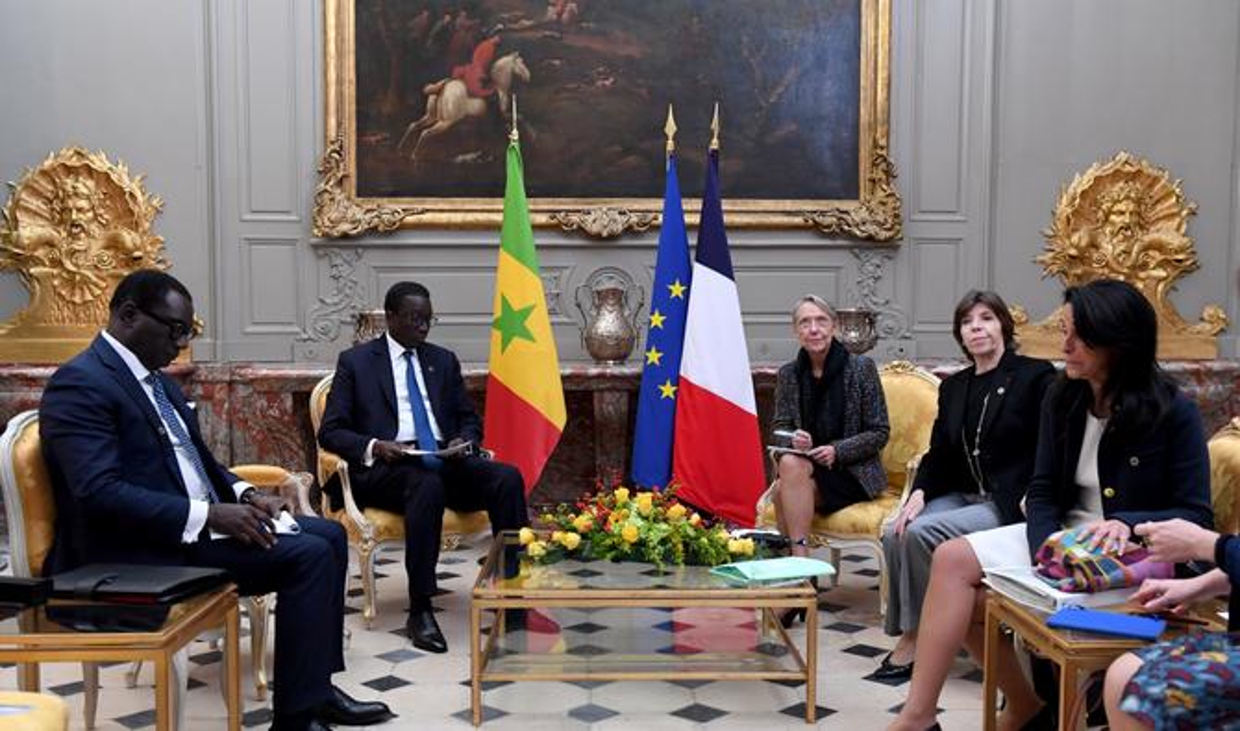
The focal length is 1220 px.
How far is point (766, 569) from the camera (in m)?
3.937
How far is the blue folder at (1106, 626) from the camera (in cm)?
267.6
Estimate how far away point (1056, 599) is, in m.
2.908
